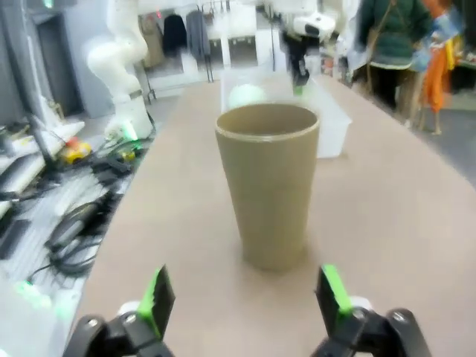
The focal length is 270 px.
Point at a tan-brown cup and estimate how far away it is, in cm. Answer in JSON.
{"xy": [266, 140], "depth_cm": 18.2}
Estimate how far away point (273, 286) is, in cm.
26.4
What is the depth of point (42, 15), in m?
2.70
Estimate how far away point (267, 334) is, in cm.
22.0
